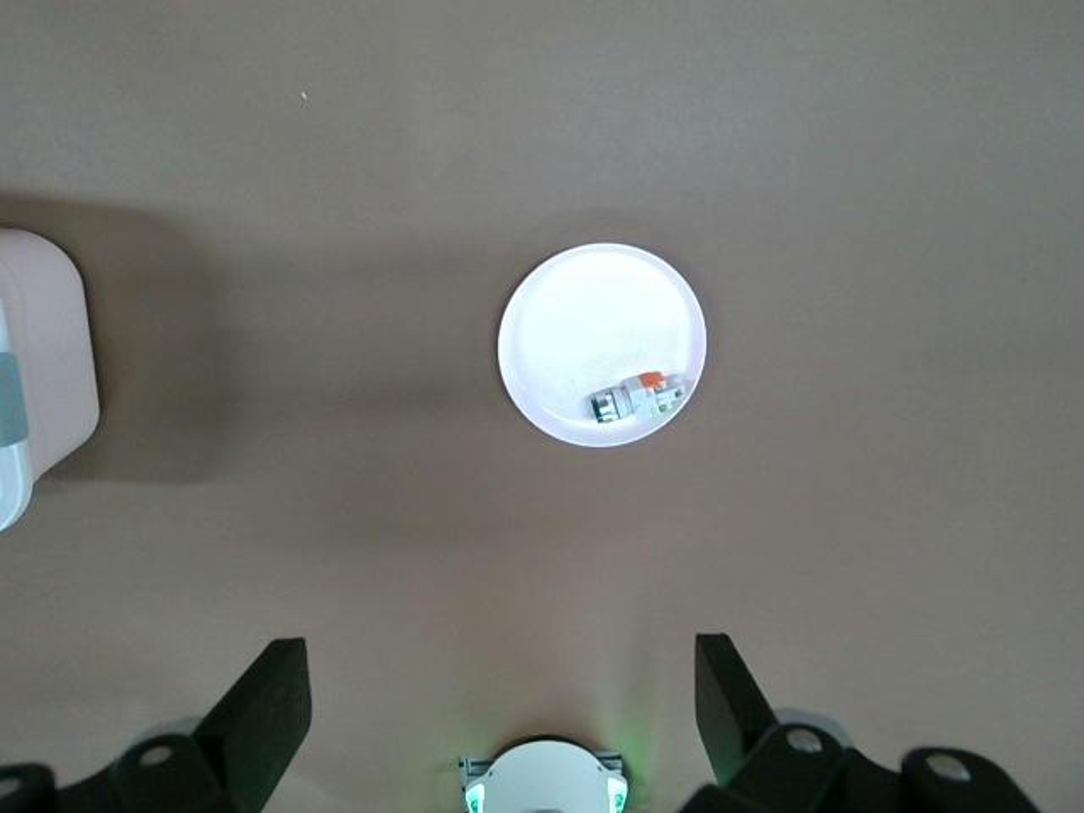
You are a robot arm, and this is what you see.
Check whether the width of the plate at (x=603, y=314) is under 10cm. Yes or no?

no

